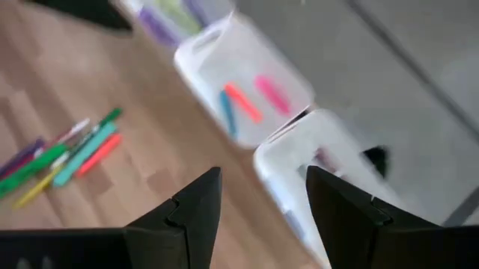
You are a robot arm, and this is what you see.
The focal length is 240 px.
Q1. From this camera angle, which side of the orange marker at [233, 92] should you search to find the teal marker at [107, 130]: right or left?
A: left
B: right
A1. A

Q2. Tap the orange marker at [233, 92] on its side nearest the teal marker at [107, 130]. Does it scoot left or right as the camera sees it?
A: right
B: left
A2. A

